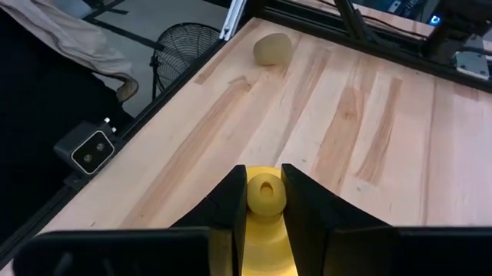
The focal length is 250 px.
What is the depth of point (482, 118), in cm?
39.7
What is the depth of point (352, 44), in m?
0.484
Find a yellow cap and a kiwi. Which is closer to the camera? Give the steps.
Yellow cap: pixel (264, 194), depth ≈ 9.6 cm
Kiwi: pixel (272, 47), depth ≈ 41.8 cm
Comparison: 9.6 < 41.8
Closer: yellow cap
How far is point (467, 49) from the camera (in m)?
0.452
